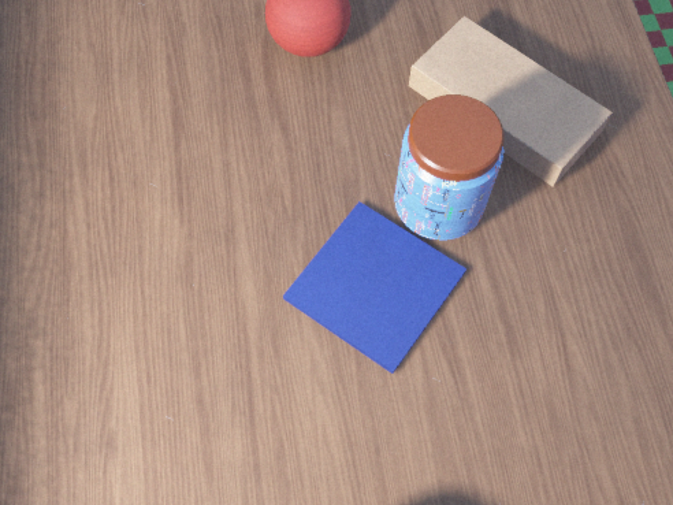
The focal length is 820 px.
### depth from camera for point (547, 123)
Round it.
~71 cm

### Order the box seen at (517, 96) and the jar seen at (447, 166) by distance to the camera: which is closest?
The jar

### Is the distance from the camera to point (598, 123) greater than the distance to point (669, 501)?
Yes

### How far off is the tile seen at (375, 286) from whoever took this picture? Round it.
~67 cm

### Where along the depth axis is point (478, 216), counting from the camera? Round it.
~68 cm

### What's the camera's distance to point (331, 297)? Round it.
~67 cm

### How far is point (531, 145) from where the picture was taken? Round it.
~70 cm

